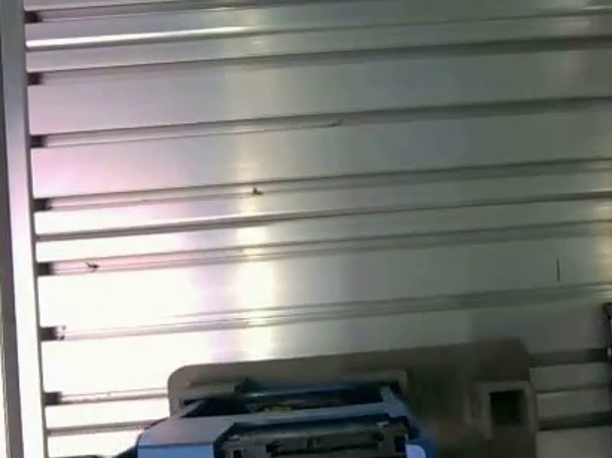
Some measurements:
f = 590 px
What's the distance from my viewpoint to the point at (173, 45)? I need it in centimeters. No need to be exact. Format: JSON Answer: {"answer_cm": 39}
Does the gap between the lens and the point at (186, 437) exceed 27 cm? Format: JSON Answer: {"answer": false}
Estimate the true distance between the point at (258, 216) and the point at (361, 54). I need it in centimeters. No need to be exact. Format: JSON Answer: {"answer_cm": 12}
From where this photo was taken, how far away is the point at (276, 61)? I need it in centimeters. No need to be exact. Format: JSON Answer: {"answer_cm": 39}
